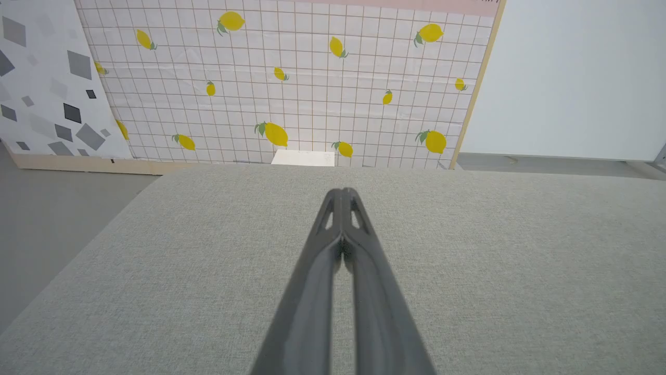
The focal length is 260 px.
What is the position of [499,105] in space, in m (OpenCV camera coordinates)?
(0.704, -0.304, 1.054)

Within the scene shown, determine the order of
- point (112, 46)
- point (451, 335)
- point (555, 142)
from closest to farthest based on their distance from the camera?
point (451, 335) < point (112, 46) < point (555, 142)

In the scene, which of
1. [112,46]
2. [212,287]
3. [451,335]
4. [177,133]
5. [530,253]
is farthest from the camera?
[177,133]

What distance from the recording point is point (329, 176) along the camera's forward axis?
43.7cm

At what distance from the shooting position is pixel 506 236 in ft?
1.03

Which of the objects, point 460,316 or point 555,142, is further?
point 555,142

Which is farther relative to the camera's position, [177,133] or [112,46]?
[177,133]

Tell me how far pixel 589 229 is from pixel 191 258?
503mm

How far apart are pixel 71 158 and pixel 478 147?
69.01 inches

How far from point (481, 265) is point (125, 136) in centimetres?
120.4

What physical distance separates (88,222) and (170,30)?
696mm

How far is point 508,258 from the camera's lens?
284mm

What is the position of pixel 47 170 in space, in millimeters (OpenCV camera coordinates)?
(-1255, -35, 1070)

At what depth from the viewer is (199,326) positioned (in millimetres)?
218

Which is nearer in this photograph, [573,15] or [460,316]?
[460,316]

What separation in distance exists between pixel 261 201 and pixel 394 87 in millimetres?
672

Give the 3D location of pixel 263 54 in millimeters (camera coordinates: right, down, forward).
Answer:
(-214, -394, 806)

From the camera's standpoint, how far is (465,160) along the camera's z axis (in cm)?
121.0

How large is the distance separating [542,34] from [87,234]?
172.7 centimetres

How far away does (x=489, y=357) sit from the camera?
7.88 inches

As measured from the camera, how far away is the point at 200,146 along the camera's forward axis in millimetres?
984

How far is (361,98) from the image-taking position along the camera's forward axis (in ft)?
2.89

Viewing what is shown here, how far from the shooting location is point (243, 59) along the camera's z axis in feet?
2.67
